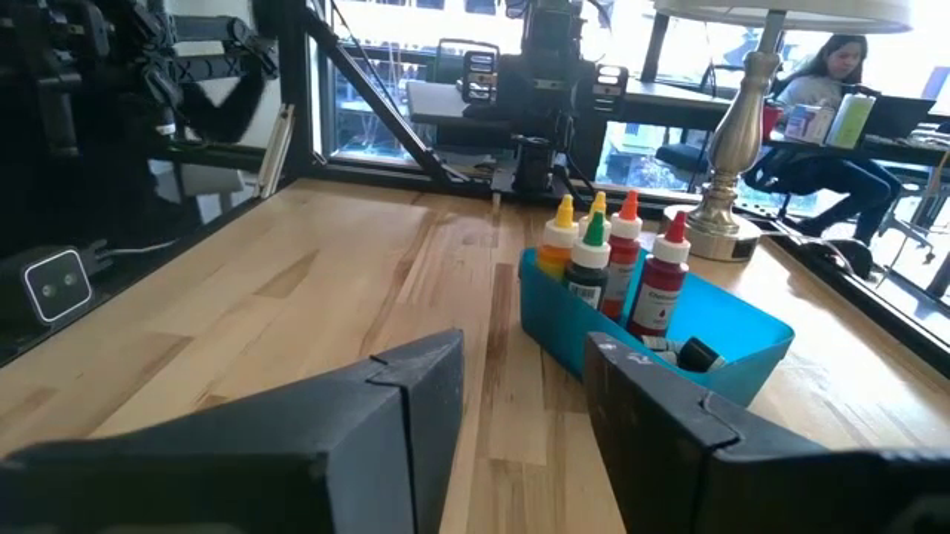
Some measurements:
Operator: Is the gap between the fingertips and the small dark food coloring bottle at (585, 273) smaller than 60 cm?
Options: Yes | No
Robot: Yes
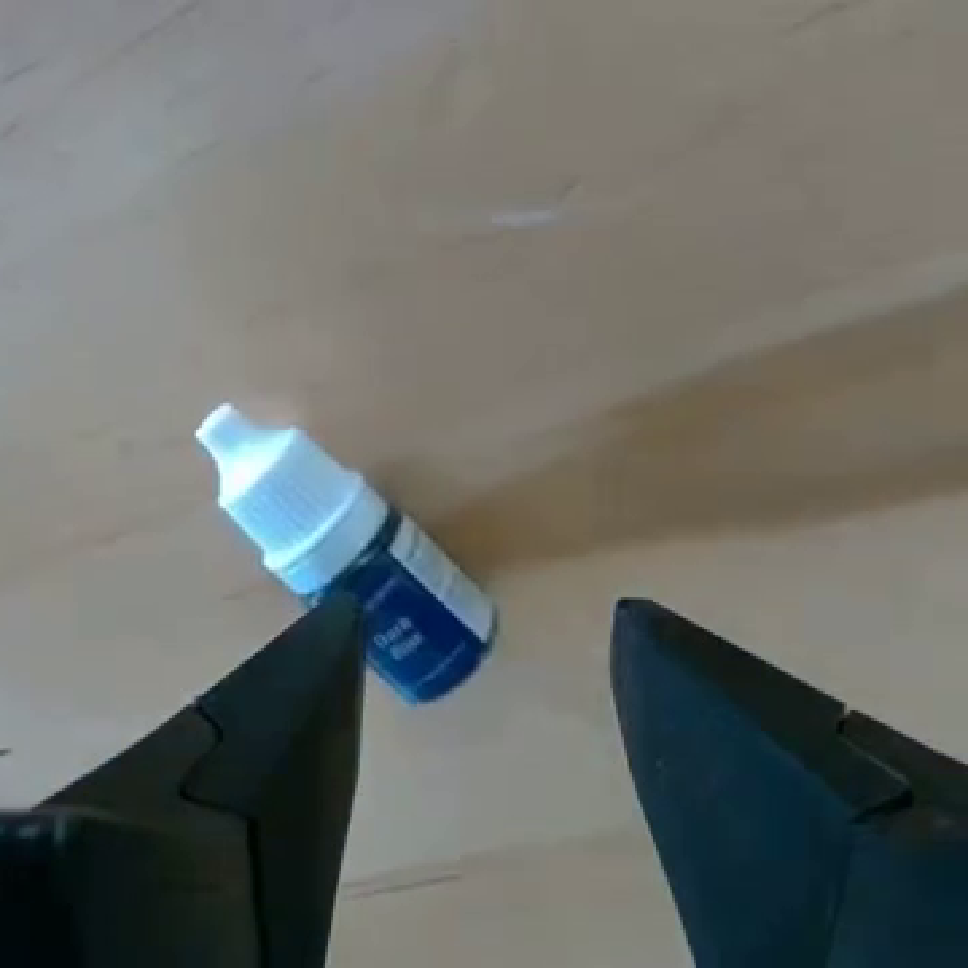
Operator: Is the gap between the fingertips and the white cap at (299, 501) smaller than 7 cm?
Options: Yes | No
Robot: Yes
